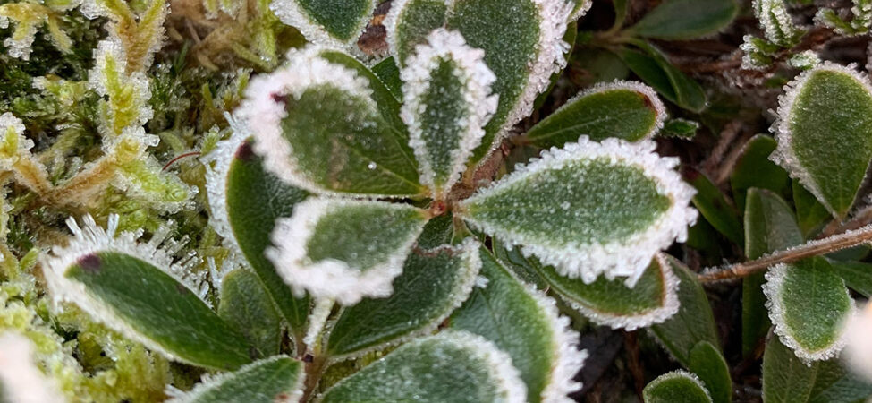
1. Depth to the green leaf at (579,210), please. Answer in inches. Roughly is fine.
4 in
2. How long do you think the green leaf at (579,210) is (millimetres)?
21 mm
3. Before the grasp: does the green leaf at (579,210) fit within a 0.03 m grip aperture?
yes
